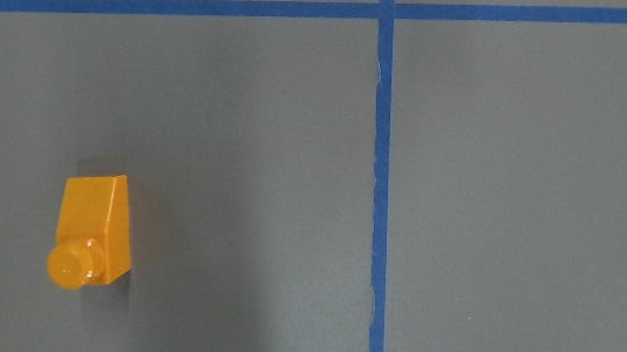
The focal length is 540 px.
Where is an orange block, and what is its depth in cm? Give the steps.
Pixel: (89, 255)
Edges: (56, 234), (128, 231)
Size in pixels = √((128 − 56)² + (234 − 231)²) = 72 px
Real size ≈ 4.2 cm
Distance from the camera = focal length × real size / size in pixels = 540 × 4.2 / 72 = 31.5 cm
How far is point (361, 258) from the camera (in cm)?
35.6
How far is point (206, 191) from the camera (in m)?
0.353
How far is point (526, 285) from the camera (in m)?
0.357
